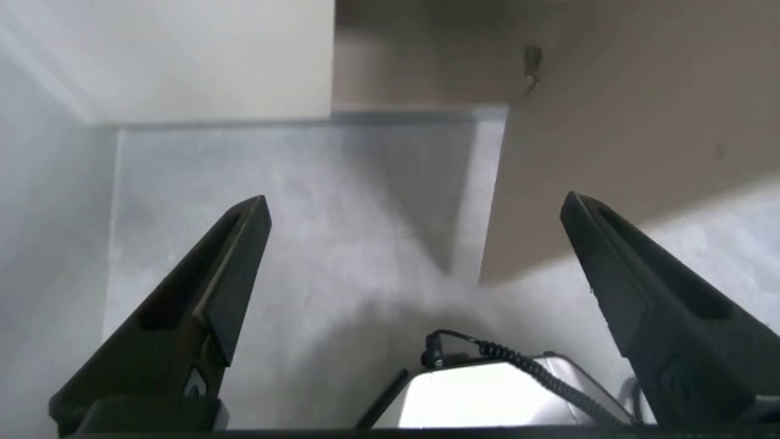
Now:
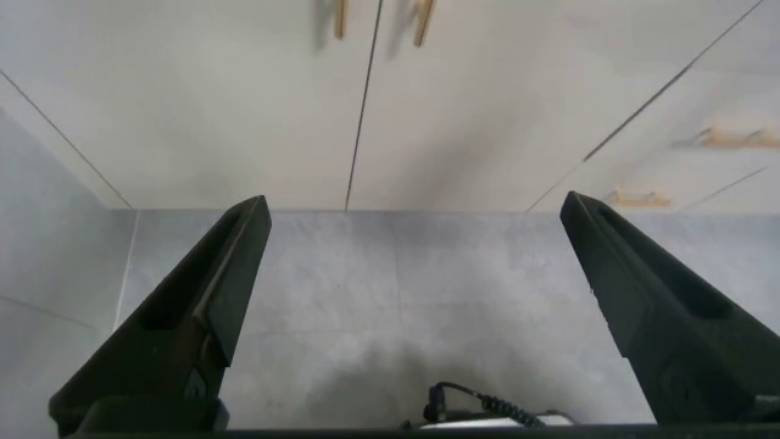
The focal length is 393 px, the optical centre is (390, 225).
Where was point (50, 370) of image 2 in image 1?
[50, 279]
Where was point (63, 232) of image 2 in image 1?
[41, 143]
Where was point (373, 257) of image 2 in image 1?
[364, 169]
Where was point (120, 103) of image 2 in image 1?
out of view
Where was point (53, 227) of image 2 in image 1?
[28, 137]
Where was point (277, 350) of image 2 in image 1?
[273, 262]
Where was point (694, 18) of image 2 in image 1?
out of view
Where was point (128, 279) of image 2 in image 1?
[119, 200]
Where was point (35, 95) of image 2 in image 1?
out of view
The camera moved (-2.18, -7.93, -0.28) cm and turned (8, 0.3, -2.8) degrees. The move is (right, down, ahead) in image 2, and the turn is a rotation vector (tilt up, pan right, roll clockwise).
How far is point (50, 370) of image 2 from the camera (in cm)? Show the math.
Match in image 1: (50, 279)
Lens distortion: too large to triangulate
Depth by eye ≈ 58.3 cm
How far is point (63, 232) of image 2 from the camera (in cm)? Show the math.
Match in image 1: (41, 143)
Lens distortion: too large to triangulate
Depth by eye ≈ 60.1 cm
